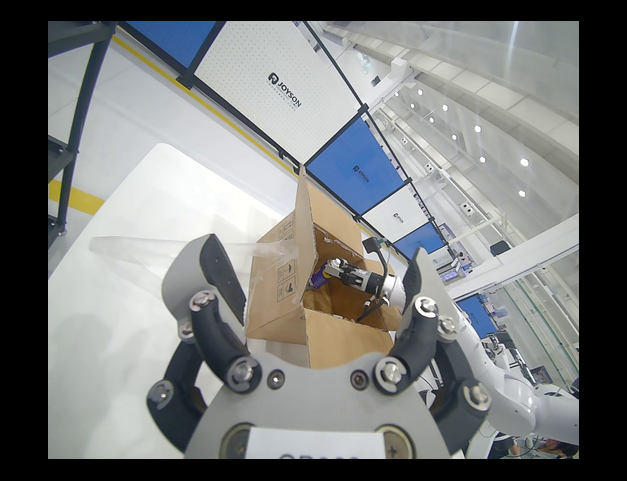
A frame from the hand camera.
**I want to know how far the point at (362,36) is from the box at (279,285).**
Close to 8.29 metres.

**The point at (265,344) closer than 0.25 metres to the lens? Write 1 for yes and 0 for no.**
0

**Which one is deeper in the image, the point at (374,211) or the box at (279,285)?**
The farther one is the point at (374,211).

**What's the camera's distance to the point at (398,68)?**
Somewhere near 5.06 metres.

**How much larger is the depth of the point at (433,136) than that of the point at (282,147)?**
3.54 metres, approximately.

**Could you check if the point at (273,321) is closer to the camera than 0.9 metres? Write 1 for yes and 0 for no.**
1

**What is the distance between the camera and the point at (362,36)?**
The point at (362,36) sits about 5.59 metres away.

